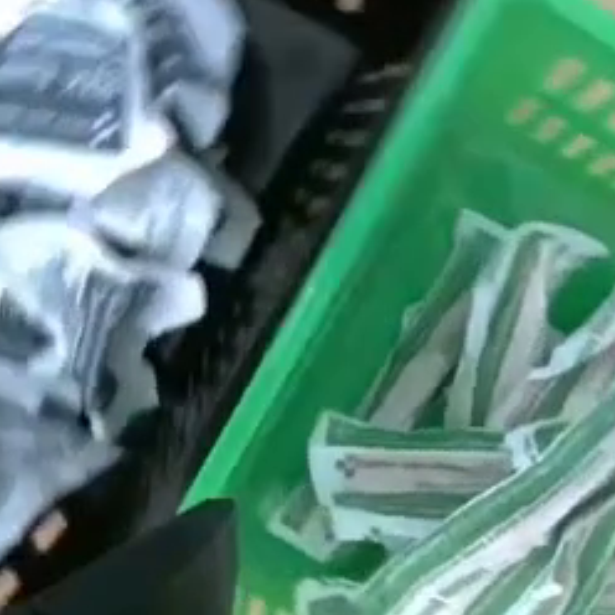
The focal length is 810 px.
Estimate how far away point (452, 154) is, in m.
0.176
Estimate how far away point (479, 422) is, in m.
0.173
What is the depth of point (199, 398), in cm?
15.2
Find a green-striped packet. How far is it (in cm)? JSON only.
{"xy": [546, 251], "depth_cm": 16.5}
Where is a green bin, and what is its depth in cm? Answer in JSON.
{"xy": [564, 127], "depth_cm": 16.4}
